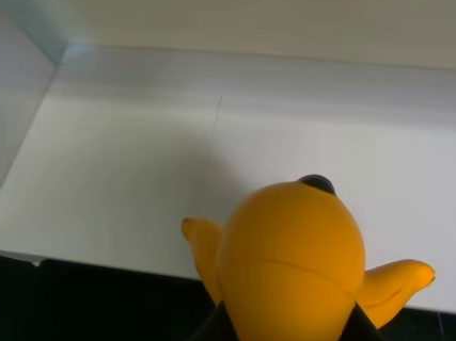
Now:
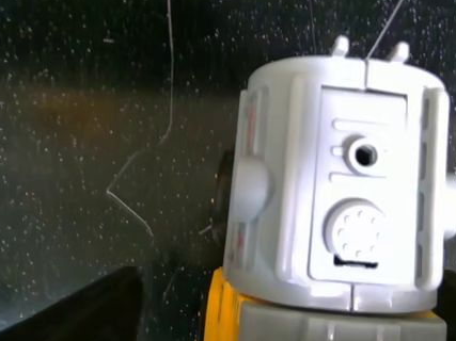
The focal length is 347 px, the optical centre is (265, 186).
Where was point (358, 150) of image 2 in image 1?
out of view
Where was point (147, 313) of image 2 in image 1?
on the gripper
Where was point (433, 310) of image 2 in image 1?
on the gripper
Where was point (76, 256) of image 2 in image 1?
out of view
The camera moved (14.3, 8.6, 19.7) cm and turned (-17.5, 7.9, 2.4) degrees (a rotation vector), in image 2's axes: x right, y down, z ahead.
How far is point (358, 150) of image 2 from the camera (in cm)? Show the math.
Match in image 1: out of view, so can't triangulate
Estimated depth ≈ 7.0 cm
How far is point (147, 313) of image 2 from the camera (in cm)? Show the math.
Match in image 1: it moves with the camera, so can't triangulate
Estimated depth ≈ 8.0 cm
